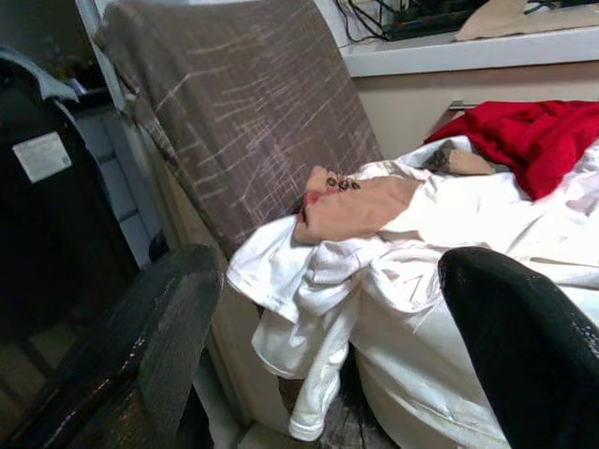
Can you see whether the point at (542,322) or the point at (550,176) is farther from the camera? The point at (550,176)
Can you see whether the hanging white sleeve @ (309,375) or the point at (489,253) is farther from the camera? The hanging white sleeve @ (309,375)
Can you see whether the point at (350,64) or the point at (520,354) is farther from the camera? The point at (350,64)
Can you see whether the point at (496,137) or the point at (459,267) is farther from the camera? The point at (496,137)
